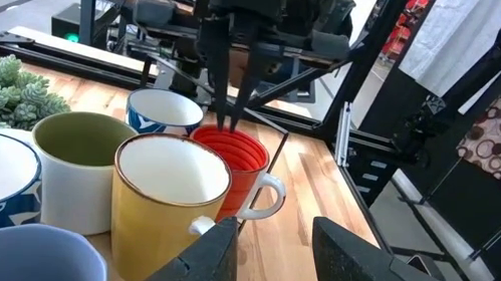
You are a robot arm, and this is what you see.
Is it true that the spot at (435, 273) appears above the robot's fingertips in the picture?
No.

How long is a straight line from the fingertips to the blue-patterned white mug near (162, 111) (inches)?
The separation between the fingertips and the blue-patterned white mug near (162, 111) measures 11.4 in.

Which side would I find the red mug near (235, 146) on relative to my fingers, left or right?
The red mug near (235, 146) lies to the gripper's left.

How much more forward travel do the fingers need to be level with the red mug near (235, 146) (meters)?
Counting only the direction the gripper points, the red mug near (235, 146) is ahead of the jaw tips by 0.258 m.

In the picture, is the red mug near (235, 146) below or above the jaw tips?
In the picture, the red mug near (235, 146) is above the jaw tips.

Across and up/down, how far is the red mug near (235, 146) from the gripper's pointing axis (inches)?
In the gripper's own frame, pointing the fingers straight at the red mug near (235, 146) calls for a shift of 1.1 in to the left and 1.5 in down.

